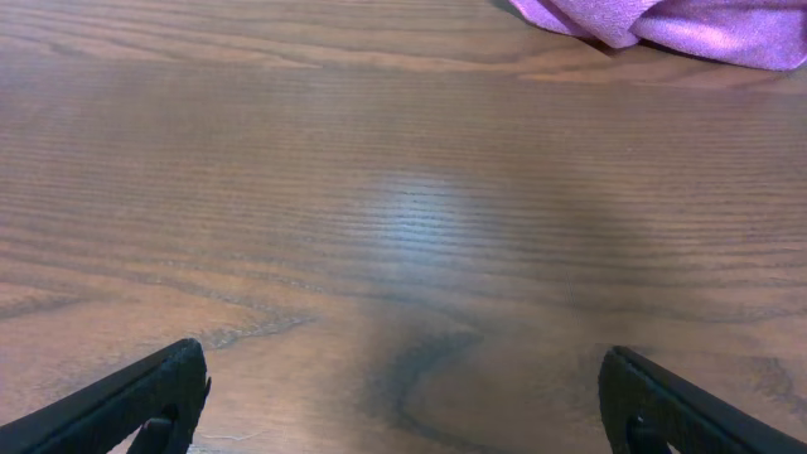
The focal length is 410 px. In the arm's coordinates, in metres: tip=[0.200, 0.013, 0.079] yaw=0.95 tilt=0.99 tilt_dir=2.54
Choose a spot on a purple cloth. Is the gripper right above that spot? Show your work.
Purple cloth: pixel (740, 32)
Where the gripper would land: (405, 423)
Gap right in the picture ≈ 0.216 m
Gap up in the picture ≈ 0.224 m
Picture right, in the arm's axes = (cos(yaw), sin(yaw)) = (cos(0.95), sin(0.95)) = (0.582, 0.813)
Picture up, in the arm's axes = (-sin(yaw), cos(yaw)) = (-0.813, 0.582)
Move = gap right · picture right + gap up · picture up = 0.216 · (0.582, 0.813) + 0.224 · (-0.813, 0.582) = (-0.056, 0.306) m
New position = tip + move = (0.200, 0.013) + (-0.056, 0.306) = (0.144, 0.319) m
Distance to move = √((-0.056)² + 0.306²) = 0.311 m
Lined up (within 0.02 m)? 0.311 ≥ 0.02, so no
